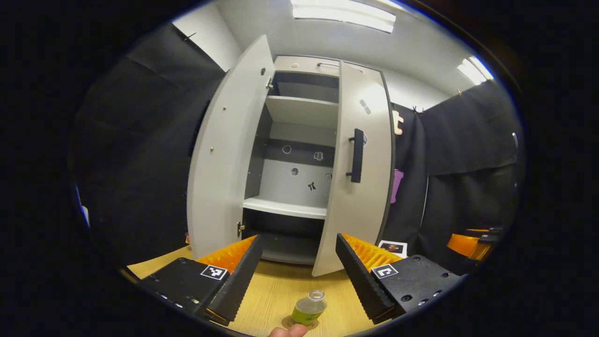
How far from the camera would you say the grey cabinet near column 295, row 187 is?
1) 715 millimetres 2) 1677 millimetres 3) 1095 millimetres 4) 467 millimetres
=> 1) 715 millimetres
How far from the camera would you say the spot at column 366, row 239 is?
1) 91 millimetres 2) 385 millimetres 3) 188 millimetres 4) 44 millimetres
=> 2) 385 millimetres
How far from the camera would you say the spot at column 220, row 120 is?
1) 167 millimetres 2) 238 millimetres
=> 2) 238 millimetres
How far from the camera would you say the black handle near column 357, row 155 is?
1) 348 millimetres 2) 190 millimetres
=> 1) 348 millimetres
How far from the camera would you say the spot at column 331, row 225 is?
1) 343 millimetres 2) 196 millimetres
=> 1) 343 millimetres
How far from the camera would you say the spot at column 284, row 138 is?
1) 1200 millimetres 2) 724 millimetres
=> 2) 724 millimetres
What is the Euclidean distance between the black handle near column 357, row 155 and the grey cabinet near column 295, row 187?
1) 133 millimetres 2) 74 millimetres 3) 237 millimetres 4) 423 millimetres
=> 4) 423 millimetres
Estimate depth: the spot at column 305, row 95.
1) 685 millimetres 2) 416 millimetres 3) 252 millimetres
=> 1) 685 millimetres
